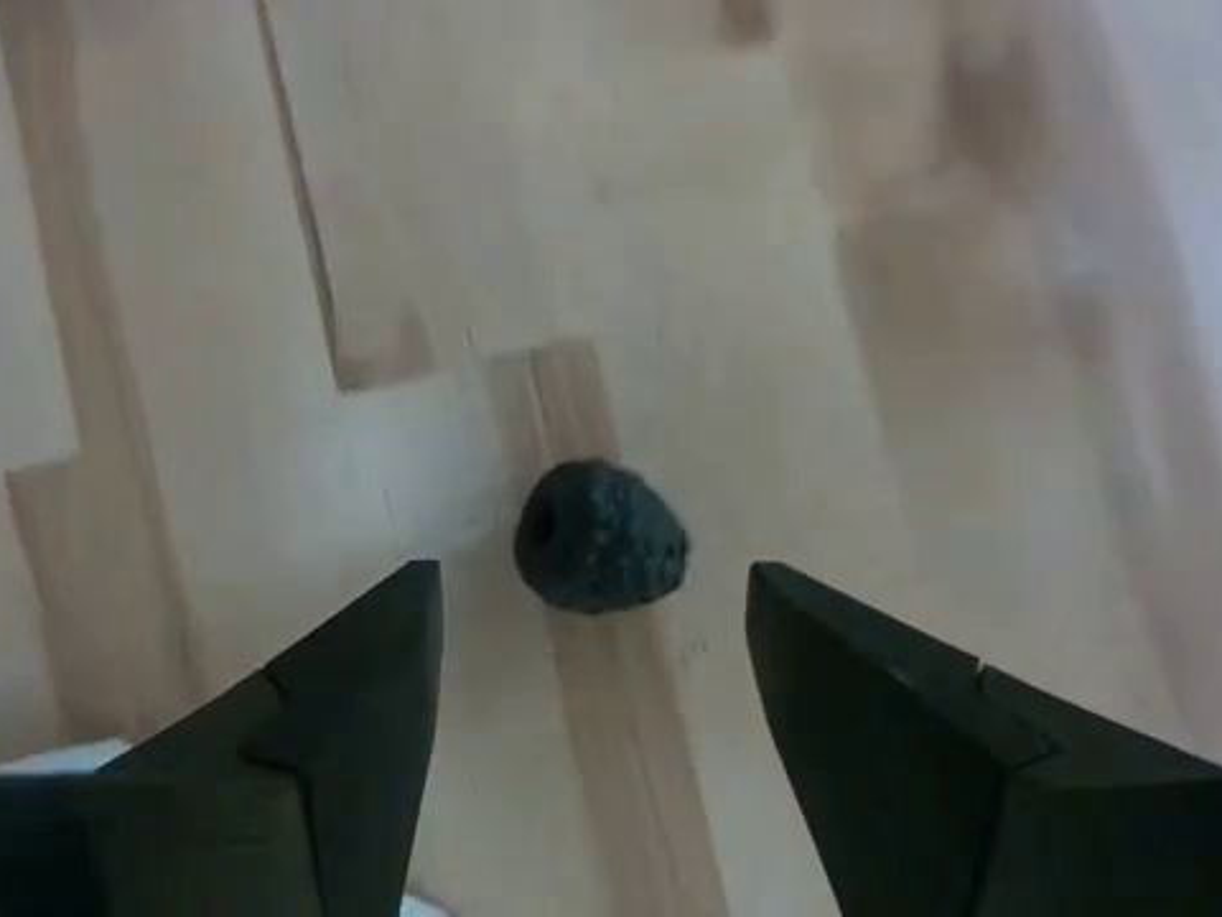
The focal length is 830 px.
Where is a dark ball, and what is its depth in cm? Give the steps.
Location: (602, 533)
Edges: (515, 537), (688, 537)
Span in pixels = 688 - 515 = 173 px
Physical span ~ 2.7 cm
Distance from the camera = focal length * physical span / span in pixels = 830 * 2.7 / 173 = 13.0 cm
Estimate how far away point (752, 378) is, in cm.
14.0
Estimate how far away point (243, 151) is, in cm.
14.0
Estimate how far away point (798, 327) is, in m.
0.141
